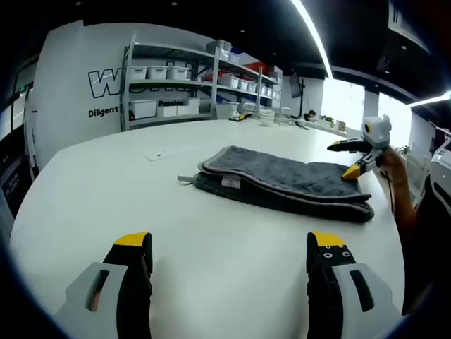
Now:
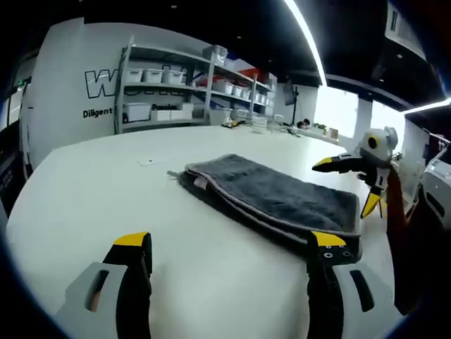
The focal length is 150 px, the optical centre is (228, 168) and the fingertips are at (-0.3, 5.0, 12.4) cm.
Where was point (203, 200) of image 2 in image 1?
[212, 192]
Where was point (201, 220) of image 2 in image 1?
[211, 214]
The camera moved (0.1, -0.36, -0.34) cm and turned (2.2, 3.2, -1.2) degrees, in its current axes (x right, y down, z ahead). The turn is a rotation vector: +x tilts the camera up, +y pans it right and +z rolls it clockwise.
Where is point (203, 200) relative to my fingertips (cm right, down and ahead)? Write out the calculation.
Match in image 1: (212, 192)
Lens distortion: small
Corrected for the turn = (212, 192) rotated by (-2.2, -3.2, 1.2) degrees = (203, 198)
Parallax in y = 198 - 200 = -2 px, too small to triangulate
Estimated depth ≈ 24.5 cm
Right of the camera = (x - centre x) * depth / focal length = (203 - 228) * 24.5 / 150 = -4.1 cm
Down from the camera = (y - centre y) * depth / focal length = (200 - 168) * 24.5 / 150 = 5.2 cm
From the fingertips = (right, down, depth) - fingertips = (-4.1, 5.2, 24.5) - (-0.3, 5.0, 12.4) = (-3.8, 0.2, 12.1) cm
Would the fingertips close on that exact spot? no
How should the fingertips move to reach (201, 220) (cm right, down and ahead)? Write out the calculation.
Match in image 1: (211, 214)
Lens distortion: small
Corrected for the turn = (211, 214) rotated by (-2.2, -3.2, 1.2) degrees = (201, 220)
Parallax in x = 201 - 201 = 0 px, too small to triangulate
Estimated depth ≈ 19.9 cm
Right of the camera ≈ -3.7 cm
Down from the camera ≈ 7.3 cm
From the fingertips = (right, down, depth) - fingertips = (-3.7, 7.3, 19.9) - (-0.3, 5.0, 12.4) = (-3.4, 2.3, 7.5) cm
Would the fingertips close on that exact spot? no
